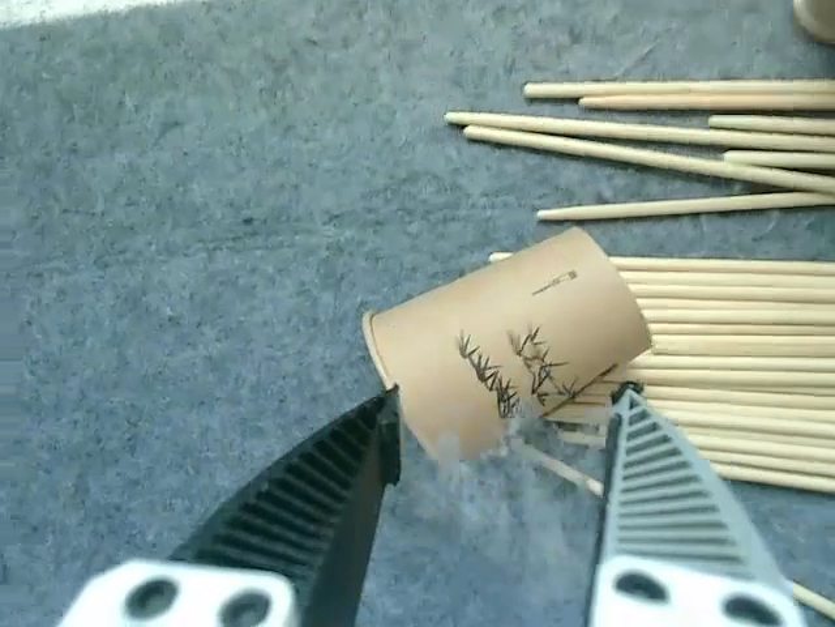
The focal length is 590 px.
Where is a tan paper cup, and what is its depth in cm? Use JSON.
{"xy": [514, 336], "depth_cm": 19.5}
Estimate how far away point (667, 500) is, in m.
0.09
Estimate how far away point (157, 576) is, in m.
0.08
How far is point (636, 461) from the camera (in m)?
0.10
